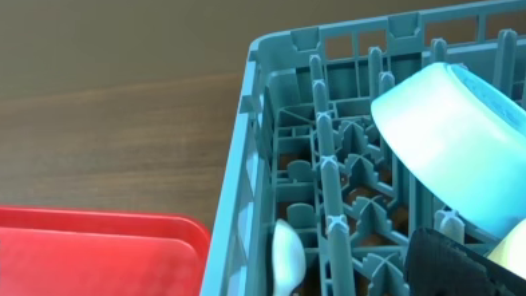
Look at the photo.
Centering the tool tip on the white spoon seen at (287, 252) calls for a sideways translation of 0.053 meters to the right.
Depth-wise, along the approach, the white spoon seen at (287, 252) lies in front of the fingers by 0.134 meters.
